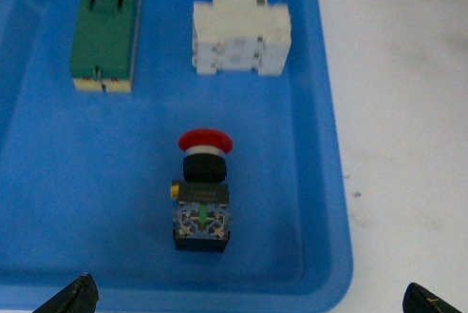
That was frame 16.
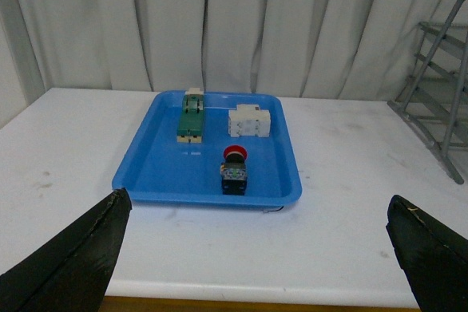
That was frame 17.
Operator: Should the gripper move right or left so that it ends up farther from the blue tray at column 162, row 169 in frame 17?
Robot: Right.
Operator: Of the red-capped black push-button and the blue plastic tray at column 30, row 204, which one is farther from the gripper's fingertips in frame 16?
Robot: The blue plastic tray.
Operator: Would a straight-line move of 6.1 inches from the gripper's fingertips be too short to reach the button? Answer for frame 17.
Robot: Yep.
